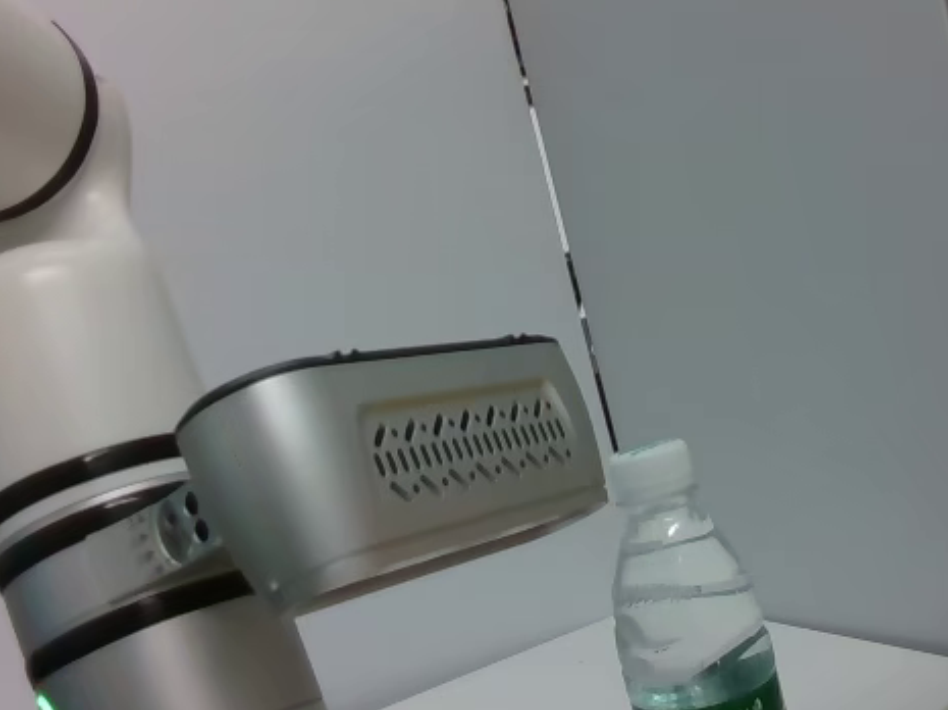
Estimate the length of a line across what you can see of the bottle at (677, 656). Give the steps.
Physical size: about 5.9 cm
Edge pixels: (623, 670), (769, 633)
Apparent size = sqrt((769 - 623)^2 + (670 - 633)^2) = 151 px
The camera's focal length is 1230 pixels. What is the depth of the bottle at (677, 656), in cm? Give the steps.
Depth = focal length * physical size / apparent size = 1230 * 5.9 / 151 = 48.1 cm
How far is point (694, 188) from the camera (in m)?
0.783
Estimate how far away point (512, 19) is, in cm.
91.5
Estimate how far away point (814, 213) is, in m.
0.694
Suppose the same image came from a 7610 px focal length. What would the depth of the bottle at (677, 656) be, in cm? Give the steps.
Depth = focal length * physical size / apparent size = 7610 * 5.9 / 151 = 297.3 cm
